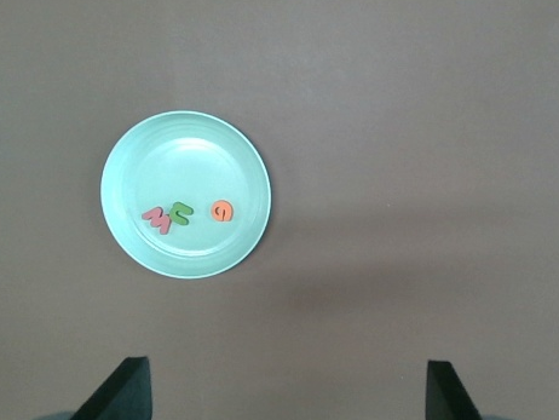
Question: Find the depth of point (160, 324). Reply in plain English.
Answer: Around 61.5 cm.

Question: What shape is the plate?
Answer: The plate is round.

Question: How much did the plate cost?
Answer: I can't tell from the photo what the plate cost.

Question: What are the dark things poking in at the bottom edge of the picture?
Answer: They look like the two fingers of the gripper that the camera is mounted on.

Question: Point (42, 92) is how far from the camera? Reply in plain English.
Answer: Looks like 58.1 cm.

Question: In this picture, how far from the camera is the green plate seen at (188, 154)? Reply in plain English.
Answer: 57.3 cm.

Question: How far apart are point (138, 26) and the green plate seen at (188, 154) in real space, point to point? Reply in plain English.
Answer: Roughly 15.9 cm.

